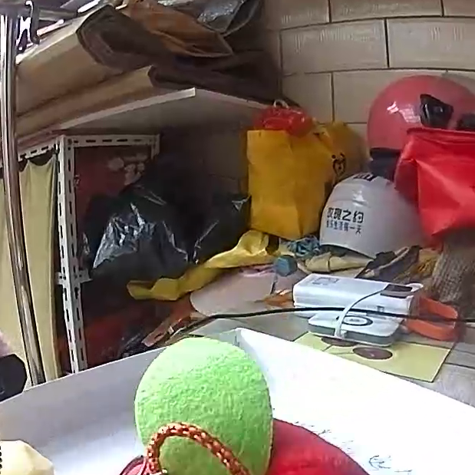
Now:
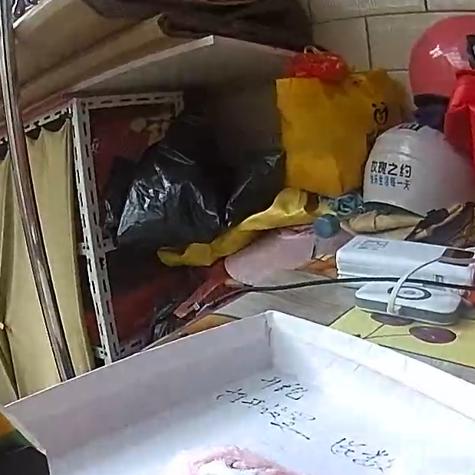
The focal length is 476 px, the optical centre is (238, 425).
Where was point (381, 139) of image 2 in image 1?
[338, 187]
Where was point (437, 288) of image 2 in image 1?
[378, 316]
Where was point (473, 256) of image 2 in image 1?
[410, 290]
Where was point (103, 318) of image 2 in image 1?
[75, 344]
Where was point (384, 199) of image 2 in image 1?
[338, 242]
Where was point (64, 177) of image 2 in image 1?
[46, 209]
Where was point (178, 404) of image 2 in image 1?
hidden
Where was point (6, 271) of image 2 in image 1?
out of view
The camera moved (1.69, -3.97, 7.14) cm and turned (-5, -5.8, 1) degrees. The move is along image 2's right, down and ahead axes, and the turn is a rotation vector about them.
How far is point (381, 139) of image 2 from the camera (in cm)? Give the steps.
Same point in image 1: (338, 187)
Lens distortion: too large to triangulate
Depth by eye ~ 67.4 cm
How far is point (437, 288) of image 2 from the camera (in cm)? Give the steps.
Same point in image 1: (378, 316)
Lens distortion: too large to triangulate
Depth by eye ~ 40.8 cm
